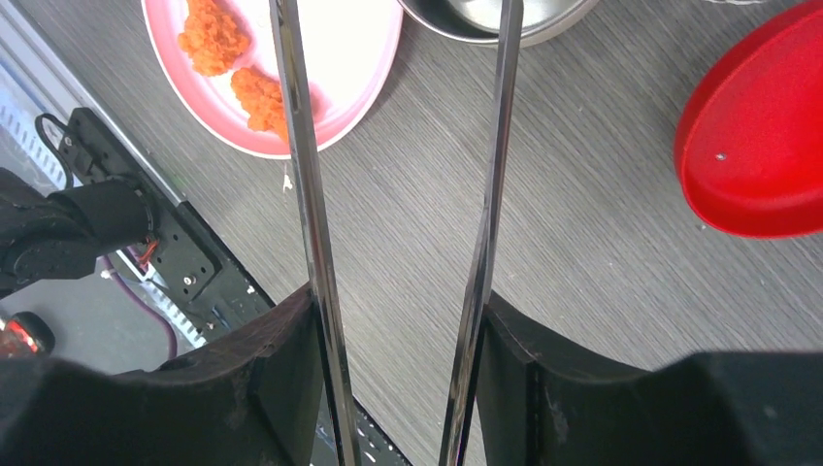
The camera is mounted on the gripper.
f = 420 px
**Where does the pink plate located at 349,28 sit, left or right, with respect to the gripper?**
Left!

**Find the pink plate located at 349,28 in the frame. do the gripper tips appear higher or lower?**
The gripper tips are lower in the frame.

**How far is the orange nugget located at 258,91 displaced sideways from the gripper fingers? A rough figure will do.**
Probably 4 inches left.

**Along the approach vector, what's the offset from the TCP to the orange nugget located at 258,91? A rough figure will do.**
Something like 7 inches.

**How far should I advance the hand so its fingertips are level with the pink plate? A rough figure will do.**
About 8 inches, forward only.

